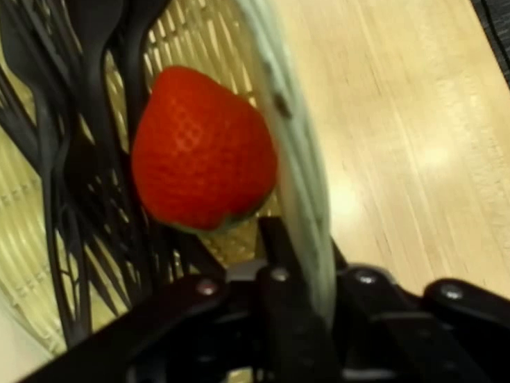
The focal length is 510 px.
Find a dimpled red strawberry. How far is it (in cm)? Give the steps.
Position in the image: (200, 148)
Opposite edges: (181, 227), (230, 90)
Size in the image = sqrt((230 - 181)**2 + (227 - 90)**2) = 145 px
Physical size ~ 4.6 cm
Depth = focal length * physical size / size in the image = 510 * 4.6 / 145 = 16.2 cm
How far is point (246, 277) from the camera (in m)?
0.135
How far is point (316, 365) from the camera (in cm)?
8.8
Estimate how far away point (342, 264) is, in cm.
13.5
